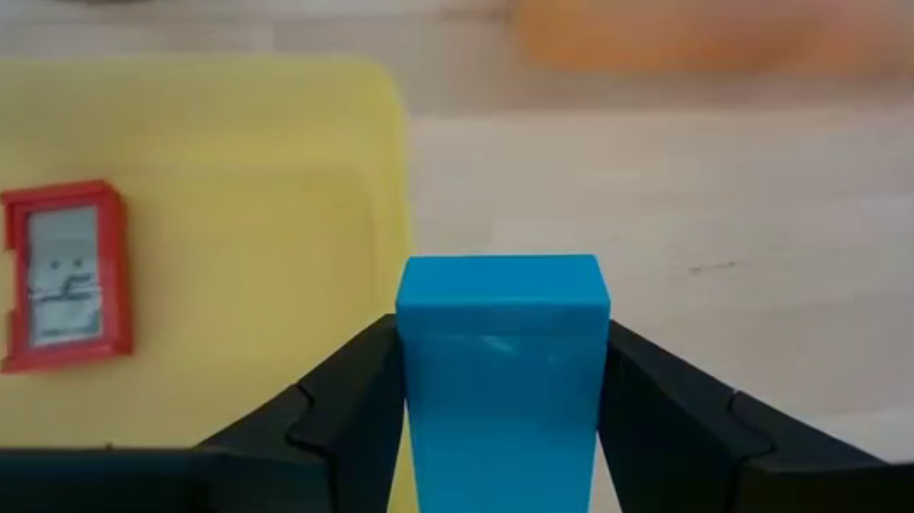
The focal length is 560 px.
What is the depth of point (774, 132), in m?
0.261
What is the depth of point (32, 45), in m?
0.220
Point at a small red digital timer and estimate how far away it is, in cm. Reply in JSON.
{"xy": [65, 219], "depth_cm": 19.4}
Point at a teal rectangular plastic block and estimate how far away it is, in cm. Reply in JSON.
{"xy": [503, 316], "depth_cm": 8.9}
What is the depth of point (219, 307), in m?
0.204
